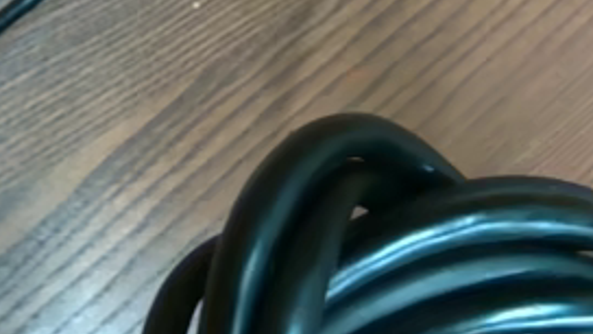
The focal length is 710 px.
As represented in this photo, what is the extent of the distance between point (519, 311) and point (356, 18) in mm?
216

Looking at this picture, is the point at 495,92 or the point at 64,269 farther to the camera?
the point at 495,92

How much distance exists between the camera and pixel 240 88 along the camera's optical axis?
266 mm

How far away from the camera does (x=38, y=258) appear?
230 mm

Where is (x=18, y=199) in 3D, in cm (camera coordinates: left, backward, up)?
(9.1, -22.4, -1.1)

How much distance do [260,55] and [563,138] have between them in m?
0.185

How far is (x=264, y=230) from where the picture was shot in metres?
0.078

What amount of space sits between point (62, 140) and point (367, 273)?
6.73 inches

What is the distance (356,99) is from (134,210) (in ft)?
0.345

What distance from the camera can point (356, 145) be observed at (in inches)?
3.41

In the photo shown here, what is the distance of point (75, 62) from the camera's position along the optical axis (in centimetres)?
22.9

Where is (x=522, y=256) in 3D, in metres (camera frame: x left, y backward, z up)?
(-0.028, -0.093, -0.011)

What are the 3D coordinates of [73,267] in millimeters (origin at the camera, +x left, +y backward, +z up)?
(77, -237, -35)

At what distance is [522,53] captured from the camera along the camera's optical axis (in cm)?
35.1

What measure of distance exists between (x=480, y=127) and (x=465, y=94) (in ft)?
0.062

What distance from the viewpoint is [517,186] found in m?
0.095

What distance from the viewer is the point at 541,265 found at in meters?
0.094

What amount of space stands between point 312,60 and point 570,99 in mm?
161

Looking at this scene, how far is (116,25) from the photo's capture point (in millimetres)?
236

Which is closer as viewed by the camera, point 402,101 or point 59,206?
point 59,206

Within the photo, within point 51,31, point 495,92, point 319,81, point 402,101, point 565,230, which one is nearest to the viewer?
point 565,230

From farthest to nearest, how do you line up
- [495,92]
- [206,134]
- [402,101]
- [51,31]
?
[495,92] → [402,101] → [206,134] → [51,31]

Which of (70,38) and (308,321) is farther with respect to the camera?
(70,38)
